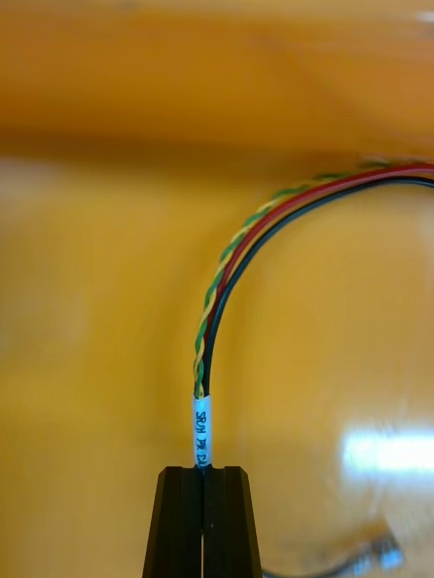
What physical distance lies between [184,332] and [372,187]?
0.201 ft

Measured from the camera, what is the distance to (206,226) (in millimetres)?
98

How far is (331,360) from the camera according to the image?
10.9 centimetres

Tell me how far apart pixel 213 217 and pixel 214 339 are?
3.3 centimetres

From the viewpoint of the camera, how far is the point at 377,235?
100 mm

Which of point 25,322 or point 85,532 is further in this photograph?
point 85,532

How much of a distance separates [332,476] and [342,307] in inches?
2.23

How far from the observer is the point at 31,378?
109 millimetres

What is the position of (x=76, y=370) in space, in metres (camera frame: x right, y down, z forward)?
(-0.040, 0.023, 0.108)

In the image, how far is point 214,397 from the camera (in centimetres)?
11.2

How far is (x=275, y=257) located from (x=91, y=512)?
0.101 m

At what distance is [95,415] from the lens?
113 mm

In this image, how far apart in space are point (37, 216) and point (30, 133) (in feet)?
0.065

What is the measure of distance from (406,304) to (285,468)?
62mm

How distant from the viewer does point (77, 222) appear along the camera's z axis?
97 mm

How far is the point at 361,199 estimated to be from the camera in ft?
0.319

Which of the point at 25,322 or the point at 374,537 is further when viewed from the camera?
the point at 374,537

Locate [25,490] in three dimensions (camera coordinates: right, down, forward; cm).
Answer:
(-6.1, 6.5, 12.0)

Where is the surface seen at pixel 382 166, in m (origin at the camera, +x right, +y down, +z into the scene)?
(0.041, -0.030, 0.096)

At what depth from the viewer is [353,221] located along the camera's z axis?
0.098 meters
